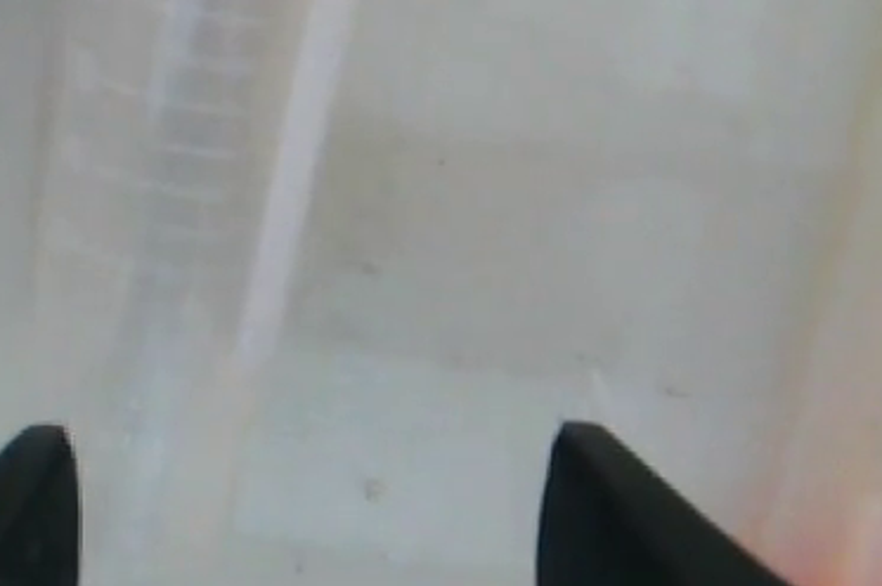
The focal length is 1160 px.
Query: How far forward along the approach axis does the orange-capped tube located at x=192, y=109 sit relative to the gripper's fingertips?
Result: 1.3 inches in the pointing direction.
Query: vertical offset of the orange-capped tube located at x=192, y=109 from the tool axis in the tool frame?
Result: Move 1.3 inches up.
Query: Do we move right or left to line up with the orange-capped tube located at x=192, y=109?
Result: It's left for the orange-capped tube located at x=192, y=109.
